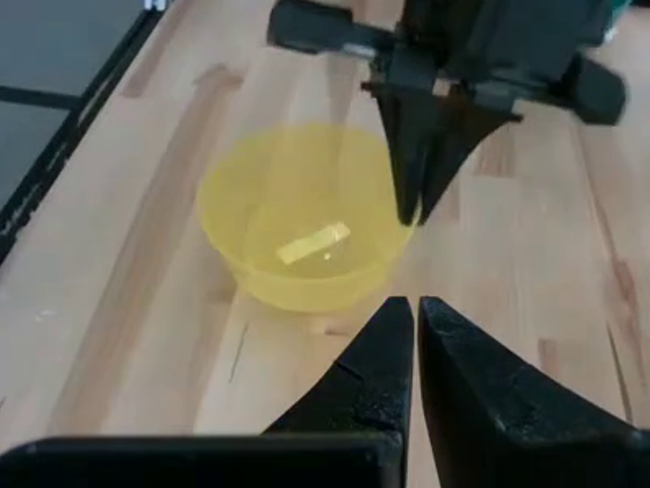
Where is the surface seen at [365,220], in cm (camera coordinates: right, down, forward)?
(2.7, -1.5, 33.8)

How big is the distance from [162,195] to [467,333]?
311 millimetres

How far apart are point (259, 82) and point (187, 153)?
0.317 feet

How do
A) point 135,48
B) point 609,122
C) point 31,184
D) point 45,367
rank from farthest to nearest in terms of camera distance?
1. point 135,48
2. point 31,184
3. point 45,367
4. point 609,122

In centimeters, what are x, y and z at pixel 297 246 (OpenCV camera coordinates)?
(-1.6, 0.1, 33.8)

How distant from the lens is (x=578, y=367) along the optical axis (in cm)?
28.7

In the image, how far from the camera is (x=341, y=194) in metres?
0.34

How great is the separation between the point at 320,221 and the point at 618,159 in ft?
0.78

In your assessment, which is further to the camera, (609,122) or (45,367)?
(45,367)

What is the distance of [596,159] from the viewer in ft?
1.28

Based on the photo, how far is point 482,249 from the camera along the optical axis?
338 mm

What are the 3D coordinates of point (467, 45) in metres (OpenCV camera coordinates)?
(0.059, -0.082, 0.214)

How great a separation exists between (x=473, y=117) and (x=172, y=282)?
7.66 inches

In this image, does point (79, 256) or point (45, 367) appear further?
point (79, 256)

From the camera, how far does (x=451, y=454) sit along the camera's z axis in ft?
0.27

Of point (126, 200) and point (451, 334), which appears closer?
point (451, 334)

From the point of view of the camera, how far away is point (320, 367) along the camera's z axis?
0.29m

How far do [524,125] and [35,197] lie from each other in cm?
35.7

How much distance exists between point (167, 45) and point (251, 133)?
14.2 centimetres

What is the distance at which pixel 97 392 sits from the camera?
28.2cm

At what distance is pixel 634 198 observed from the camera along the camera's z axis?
1.199 feet

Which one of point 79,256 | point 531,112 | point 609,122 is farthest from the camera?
point 531,112

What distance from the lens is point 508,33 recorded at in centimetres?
20.0
